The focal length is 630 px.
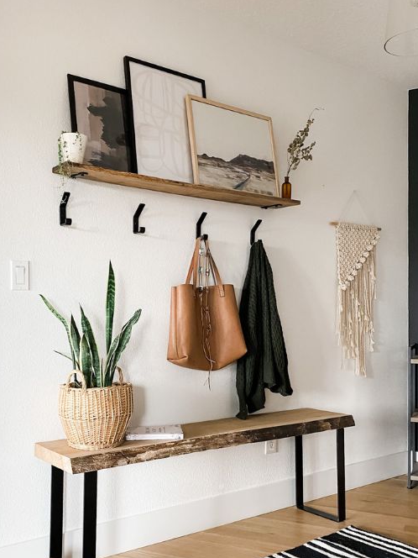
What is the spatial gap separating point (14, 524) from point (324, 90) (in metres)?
2.72

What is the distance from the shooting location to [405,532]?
2.90 metres

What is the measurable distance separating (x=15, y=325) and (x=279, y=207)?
4.99ft

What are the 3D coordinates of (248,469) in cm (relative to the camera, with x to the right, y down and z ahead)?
(20, 93, 310)

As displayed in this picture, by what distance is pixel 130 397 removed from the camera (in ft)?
7.56

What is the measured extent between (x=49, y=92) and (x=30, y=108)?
0.11 m

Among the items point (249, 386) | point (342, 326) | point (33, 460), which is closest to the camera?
point (33, 460)

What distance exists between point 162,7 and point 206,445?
1.94 m

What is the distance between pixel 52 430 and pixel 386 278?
233cm

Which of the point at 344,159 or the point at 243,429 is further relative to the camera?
the point at 344,159

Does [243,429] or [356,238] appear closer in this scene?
[243,429]

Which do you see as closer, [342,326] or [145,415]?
[145,415]

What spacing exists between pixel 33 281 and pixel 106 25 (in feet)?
3.75

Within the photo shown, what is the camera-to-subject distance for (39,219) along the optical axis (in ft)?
8.02

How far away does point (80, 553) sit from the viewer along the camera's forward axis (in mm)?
2477

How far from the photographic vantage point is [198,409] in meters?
2.91

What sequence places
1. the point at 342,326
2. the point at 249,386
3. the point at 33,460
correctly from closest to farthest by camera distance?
the point at 33,460, the point at 249,386, the point at 342,326

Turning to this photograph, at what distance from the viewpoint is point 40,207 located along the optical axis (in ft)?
8.03

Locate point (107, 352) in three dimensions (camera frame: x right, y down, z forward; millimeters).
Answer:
(-378, 274, 2343)

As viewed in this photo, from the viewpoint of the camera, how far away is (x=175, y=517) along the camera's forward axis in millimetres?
2785

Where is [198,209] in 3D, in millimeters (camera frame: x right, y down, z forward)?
(-50, -330, 2971)

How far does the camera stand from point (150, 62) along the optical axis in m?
2.78

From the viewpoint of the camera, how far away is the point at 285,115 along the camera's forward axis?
335 cm
